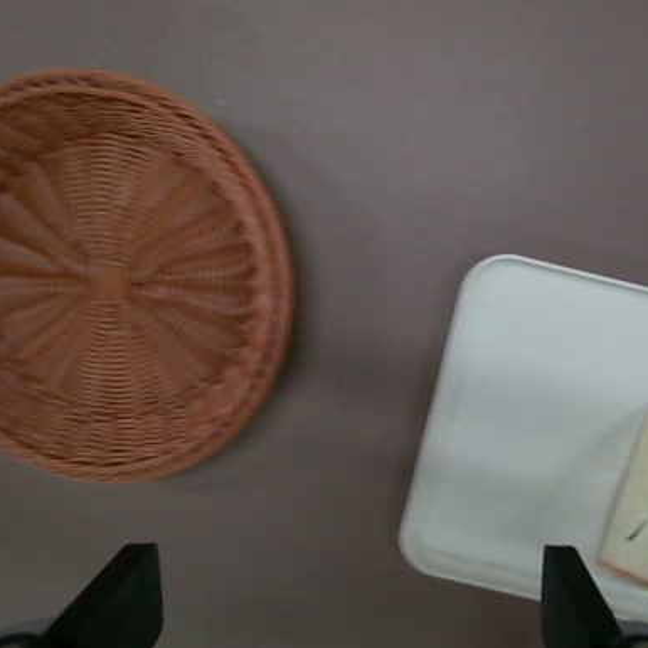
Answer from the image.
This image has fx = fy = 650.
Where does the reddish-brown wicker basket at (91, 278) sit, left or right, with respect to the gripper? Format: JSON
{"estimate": "left"}

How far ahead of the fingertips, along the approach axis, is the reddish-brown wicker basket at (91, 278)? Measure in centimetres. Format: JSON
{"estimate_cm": 35.3}

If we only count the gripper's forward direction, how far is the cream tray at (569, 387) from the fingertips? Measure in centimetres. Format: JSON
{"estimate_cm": 34.2}

